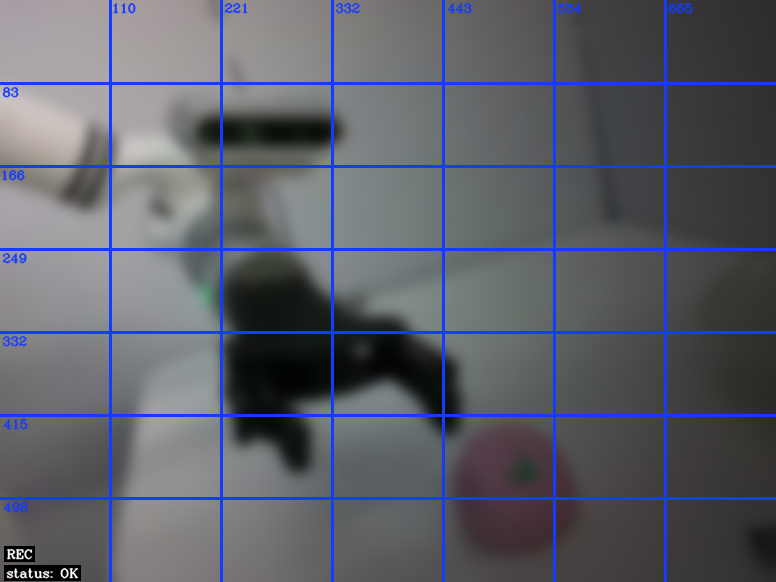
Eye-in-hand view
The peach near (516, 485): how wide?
6.3 cm

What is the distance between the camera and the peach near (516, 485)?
37.8 cm

